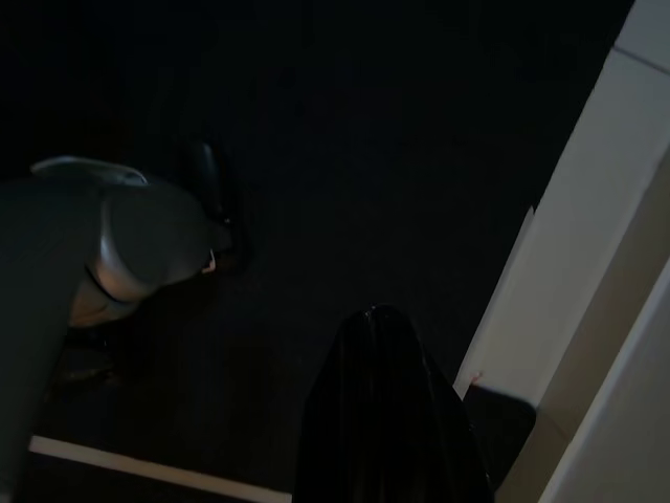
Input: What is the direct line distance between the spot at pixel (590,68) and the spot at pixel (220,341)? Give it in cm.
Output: Roughly 68.9 centimeters.
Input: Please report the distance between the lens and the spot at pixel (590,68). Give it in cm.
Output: Roughly 62.3 centimeters.
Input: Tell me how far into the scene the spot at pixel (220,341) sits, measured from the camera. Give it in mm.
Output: Roughly 651 millimeters.
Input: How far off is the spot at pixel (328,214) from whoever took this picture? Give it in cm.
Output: Roughly 63.1 centimeters.
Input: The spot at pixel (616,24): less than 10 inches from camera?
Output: No.
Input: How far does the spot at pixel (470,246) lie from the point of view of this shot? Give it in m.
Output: Roughly 0.649 meters.
